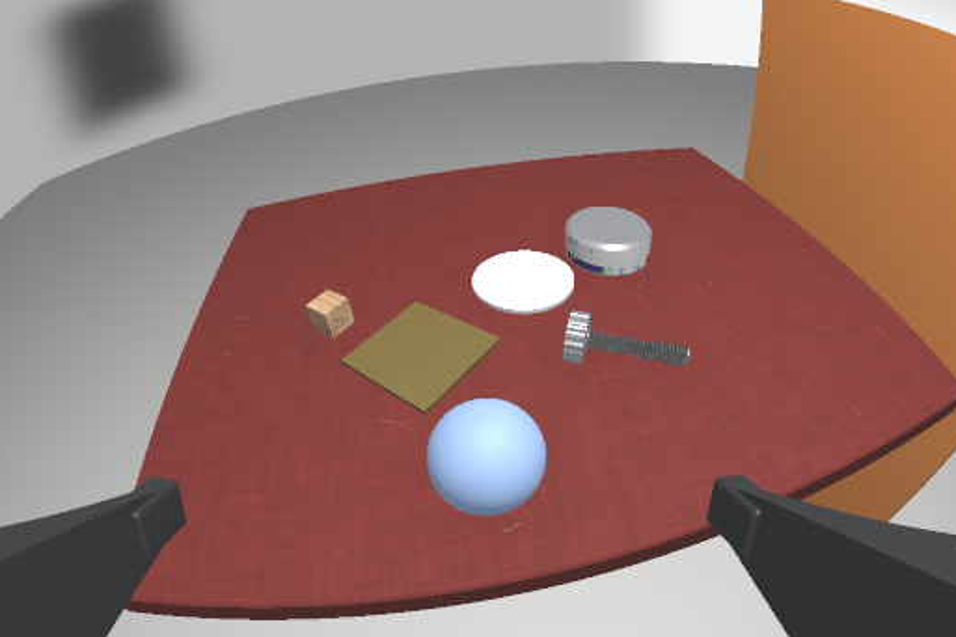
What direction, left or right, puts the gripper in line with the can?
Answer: right
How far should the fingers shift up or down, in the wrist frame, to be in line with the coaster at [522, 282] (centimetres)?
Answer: up 3.0
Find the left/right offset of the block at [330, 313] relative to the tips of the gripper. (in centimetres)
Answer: left 9.6
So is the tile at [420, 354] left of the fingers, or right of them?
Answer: left
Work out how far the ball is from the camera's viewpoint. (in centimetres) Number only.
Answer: 22.6
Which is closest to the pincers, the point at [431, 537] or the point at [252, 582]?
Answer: point at [431, 537]
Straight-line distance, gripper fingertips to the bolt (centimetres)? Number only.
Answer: 27.6
